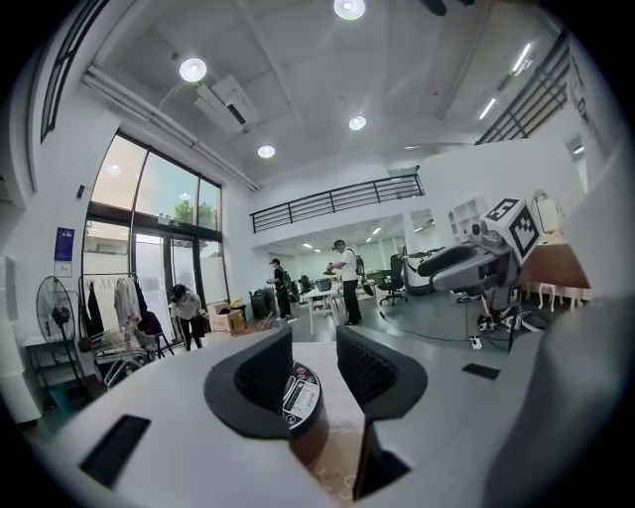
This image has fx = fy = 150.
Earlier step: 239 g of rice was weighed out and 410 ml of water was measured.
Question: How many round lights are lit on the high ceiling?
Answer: There are four round lights lit on the high ceiling.

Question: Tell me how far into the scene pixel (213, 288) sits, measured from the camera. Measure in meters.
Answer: 3.68

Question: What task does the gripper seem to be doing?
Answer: The gripper seems to be reaching toward a rounded appliance with a control panel on it.

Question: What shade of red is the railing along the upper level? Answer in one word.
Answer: Black

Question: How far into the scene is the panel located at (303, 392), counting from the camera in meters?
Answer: 0.24

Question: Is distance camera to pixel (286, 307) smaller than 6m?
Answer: yes

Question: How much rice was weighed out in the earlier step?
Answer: The rice weighed out was 239 g.

